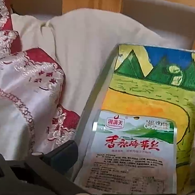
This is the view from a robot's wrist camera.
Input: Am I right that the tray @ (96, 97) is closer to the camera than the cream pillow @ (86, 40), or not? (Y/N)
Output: Y
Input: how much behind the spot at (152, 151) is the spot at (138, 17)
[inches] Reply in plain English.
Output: Approximately 5.3 inches.
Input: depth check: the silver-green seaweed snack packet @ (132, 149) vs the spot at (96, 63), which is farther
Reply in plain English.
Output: It would be the spot at (96, 63).
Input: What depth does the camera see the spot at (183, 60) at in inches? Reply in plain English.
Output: I'd say 10.6 inches.
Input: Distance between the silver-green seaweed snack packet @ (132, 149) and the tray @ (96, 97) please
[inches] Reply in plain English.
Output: 3.1 inches or so.
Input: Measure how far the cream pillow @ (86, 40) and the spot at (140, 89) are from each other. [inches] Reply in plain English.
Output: About 4.3 inches apart.
